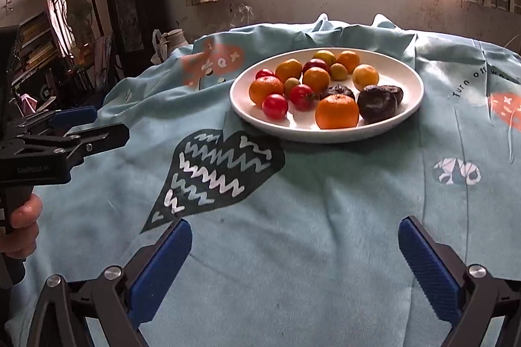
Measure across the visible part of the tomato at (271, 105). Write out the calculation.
Real size ≈ 3.1 cm
Edges: (262, 103), (288, 110)
Apparent size = √((288 - 262)² + (110 - 103)²) = 27 px
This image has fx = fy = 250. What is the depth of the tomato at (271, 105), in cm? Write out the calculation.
Distance from the camera = focal length · real size / apparent size = 250 · 3.1 / 27 = 28.7 cm
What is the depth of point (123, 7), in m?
1.224
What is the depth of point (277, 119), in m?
0.293
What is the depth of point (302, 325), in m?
0.129
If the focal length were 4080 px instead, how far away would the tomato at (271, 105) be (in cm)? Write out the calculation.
Distance from the camera = focal length · real size / apparent size = 4080 · 3.1 / 27 = 468.4 cm
